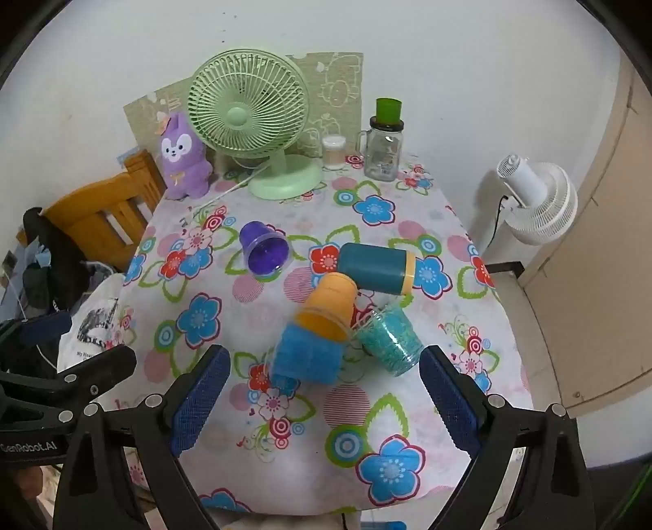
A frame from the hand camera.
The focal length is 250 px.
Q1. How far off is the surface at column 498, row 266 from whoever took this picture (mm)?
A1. 1196 mm

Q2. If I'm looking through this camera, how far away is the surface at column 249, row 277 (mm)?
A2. 398 mm

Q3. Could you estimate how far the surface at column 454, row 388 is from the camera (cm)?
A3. 7.8 cm

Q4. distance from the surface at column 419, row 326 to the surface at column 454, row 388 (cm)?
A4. 27.4 cm

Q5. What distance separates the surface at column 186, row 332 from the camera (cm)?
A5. 34.6 cm

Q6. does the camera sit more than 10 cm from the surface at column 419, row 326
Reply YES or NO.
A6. YES

